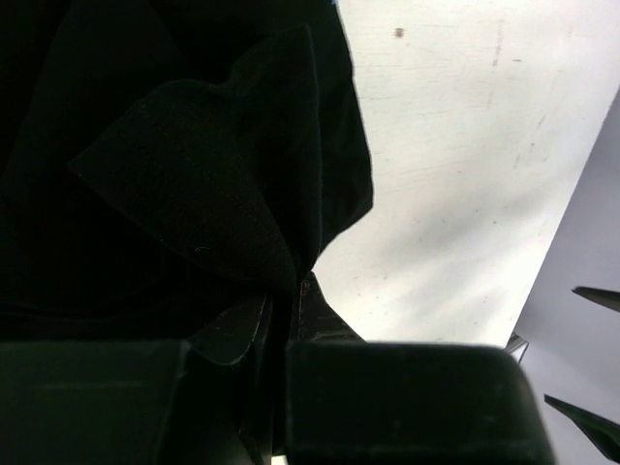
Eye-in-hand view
Distance between the spot at (328, 287) and the spot at (333, 186) please
Measure in cm. A rough figure will do. Leave out the unit.

10

Distance between the spot at (507, 225) and the spot at (483, 257) please
Measure in cm. A rough figure will do. Leave out the unit.

5

Distance between the spot at (289, 59) and the spot at (335, 151) please
Measure in cm. A rough figure will do. Leave out the unit.

8

between the spot at (289, 59) and the spot at (483, 257) which is further from camera

spot at (483, 257)

in the picture how much farther away the spot at (426, 131) is than the spot at (335, 151)
Measure in cm. A rough figure will do. Leave out the unit.

6

